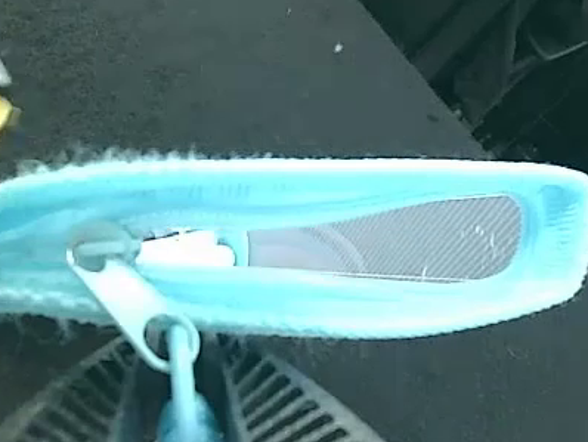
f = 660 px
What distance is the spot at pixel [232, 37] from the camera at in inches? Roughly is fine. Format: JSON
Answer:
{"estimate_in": 15}
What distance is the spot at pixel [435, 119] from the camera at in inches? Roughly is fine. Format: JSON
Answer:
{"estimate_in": 17}
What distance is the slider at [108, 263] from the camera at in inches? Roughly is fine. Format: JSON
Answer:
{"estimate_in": 4}
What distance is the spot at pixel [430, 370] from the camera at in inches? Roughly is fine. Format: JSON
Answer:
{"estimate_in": 14}
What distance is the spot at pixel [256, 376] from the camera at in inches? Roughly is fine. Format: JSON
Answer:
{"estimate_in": 4}
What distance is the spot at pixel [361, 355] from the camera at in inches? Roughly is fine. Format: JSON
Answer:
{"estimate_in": 13}
